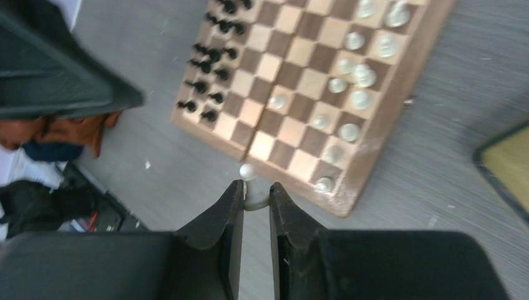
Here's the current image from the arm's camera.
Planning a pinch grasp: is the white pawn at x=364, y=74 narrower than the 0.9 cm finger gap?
no
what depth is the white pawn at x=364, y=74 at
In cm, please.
28.7 cm
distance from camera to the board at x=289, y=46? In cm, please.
32.7 cm
